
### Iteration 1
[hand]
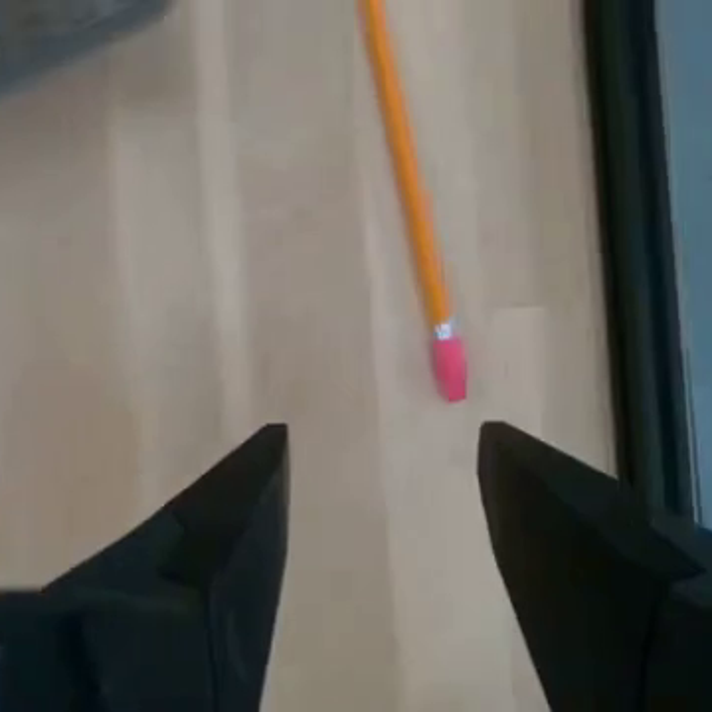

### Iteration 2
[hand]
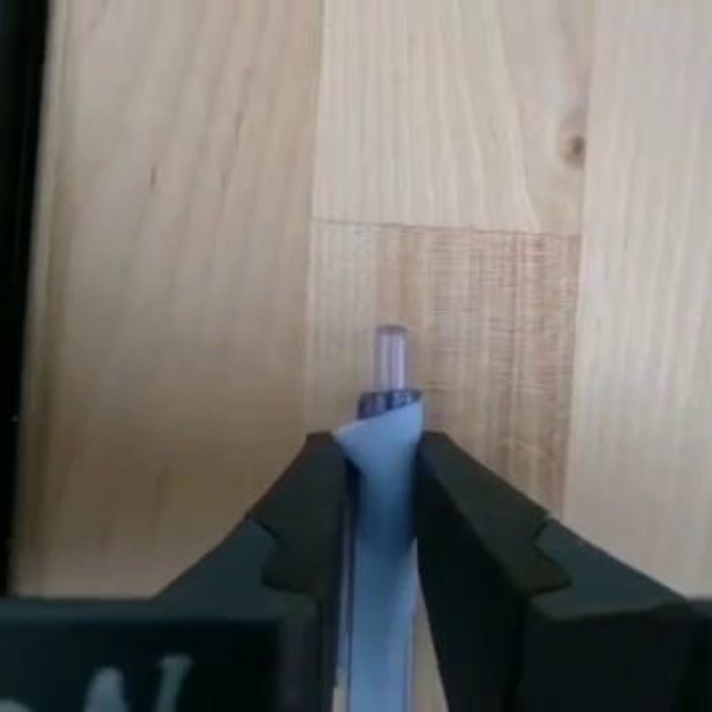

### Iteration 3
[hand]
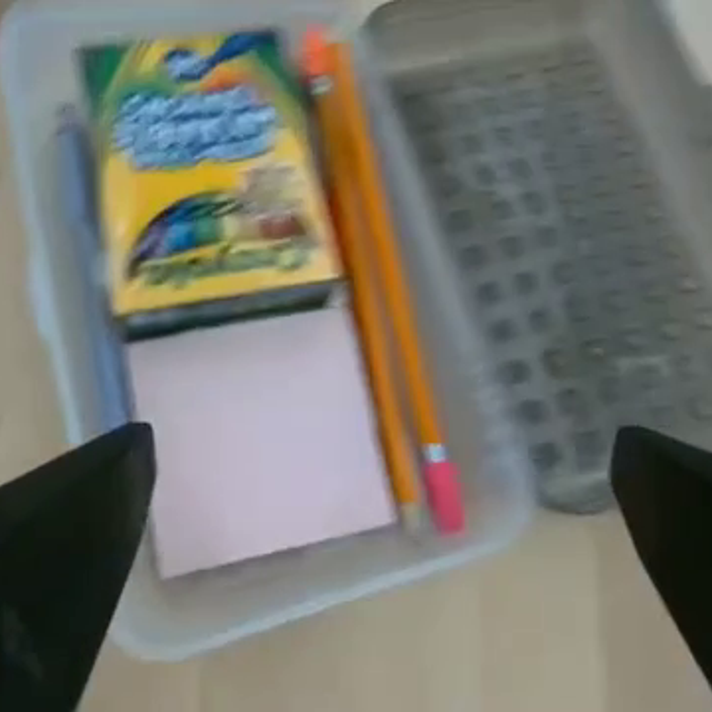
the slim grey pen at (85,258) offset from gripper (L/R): left by 9.2 cm
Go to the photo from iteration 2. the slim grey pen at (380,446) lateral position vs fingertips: left by 0.2 cm
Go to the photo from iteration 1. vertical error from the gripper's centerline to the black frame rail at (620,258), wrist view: up by 0.3 cm
